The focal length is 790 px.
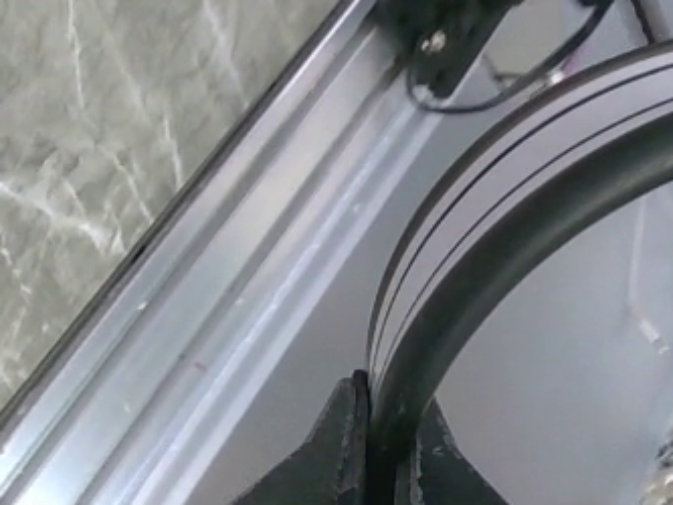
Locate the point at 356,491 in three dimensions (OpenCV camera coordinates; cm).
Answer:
(0.2, 2.9, 9.3)

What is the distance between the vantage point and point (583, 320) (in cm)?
60.0

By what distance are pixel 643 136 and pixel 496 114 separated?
1.407ft

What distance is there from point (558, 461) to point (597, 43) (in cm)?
32.1

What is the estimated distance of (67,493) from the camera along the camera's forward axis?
13.62 inches

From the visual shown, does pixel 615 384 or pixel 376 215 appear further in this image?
pixel 615 384

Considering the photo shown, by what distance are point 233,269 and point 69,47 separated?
0.121 meters

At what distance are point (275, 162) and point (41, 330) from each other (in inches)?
5.42

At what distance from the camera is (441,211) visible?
0.392 feet

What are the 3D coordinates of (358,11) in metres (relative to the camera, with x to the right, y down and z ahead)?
(0.013, -0.129, 0.436)

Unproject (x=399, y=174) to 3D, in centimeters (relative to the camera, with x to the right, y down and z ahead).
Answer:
(3.7, -4.5, 46.1)

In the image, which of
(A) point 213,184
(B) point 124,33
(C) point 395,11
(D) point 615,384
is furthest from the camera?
(D) point 615,384

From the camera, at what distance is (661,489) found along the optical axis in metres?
0.712

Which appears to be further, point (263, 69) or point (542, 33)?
point (542, 33)

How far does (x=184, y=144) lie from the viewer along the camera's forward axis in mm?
375

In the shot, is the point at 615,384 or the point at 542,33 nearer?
the point at 542,33

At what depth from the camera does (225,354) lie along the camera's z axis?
0.393 metres

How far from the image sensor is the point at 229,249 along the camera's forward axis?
0.392 meters

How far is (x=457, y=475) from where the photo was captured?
0.099m

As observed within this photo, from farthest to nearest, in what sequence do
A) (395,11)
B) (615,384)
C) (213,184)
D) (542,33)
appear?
(615,384), (542,33), (395,11), (213,184)

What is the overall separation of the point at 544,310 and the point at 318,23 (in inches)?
10.57

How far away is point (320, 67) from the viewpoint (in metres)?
0.422

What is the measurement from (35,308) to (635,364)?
0.504m
